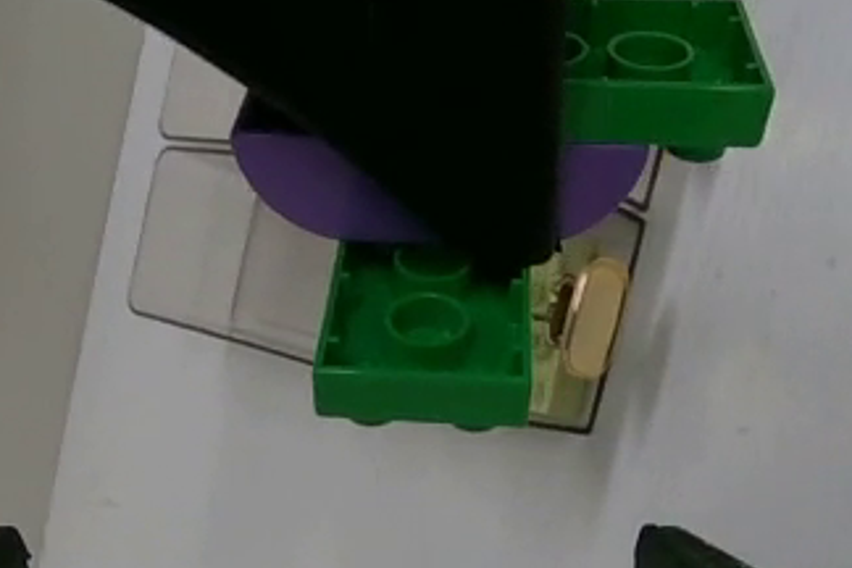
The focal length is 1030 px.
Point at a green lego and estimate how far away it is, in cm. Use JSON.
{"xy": [422, 343], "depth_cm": 15.4}
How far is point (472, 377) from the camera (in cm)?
14.8
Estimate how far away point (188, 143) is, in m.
0.458
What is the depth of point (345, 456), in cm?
45.6
